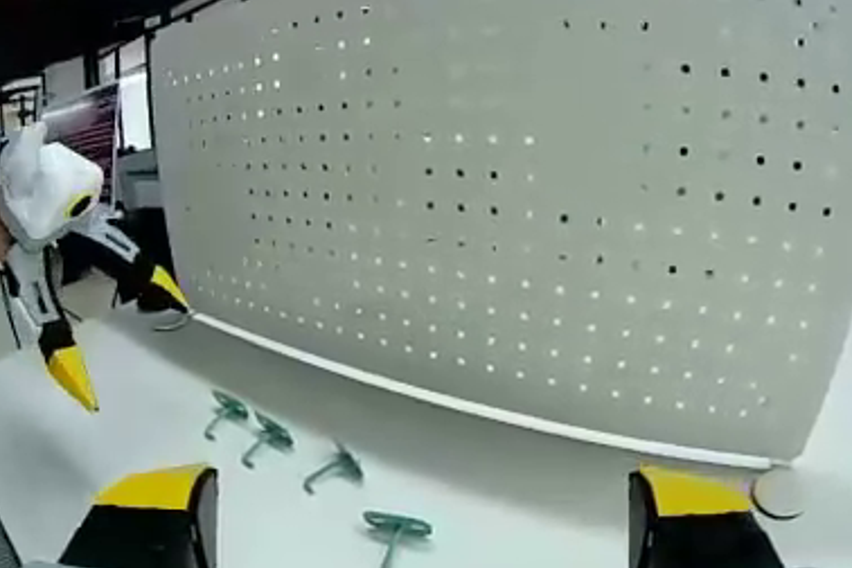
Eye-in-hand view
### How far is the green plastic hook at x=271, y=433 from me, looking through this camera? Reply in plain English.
It's 36.7 centimetres away.

